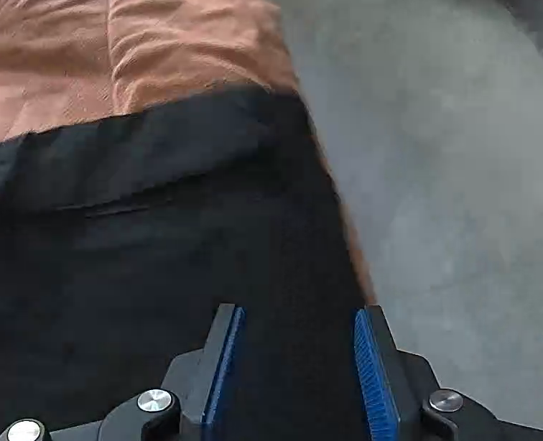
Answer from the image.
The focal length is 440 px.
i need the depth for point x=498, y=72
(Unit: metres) 1.11 m.
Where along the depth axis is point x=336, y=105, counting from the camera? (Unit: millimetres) Roughly 1026 mm from the viewpoint.
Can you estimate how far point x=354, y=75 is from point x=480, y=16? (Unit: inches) About 22 in apart.
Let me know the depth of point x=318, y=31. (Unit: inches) Around 46 in.
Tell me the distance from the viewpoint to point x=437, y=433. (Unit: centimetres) I'd say 7 cm.
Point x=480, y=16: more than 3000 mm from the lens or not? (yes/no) no
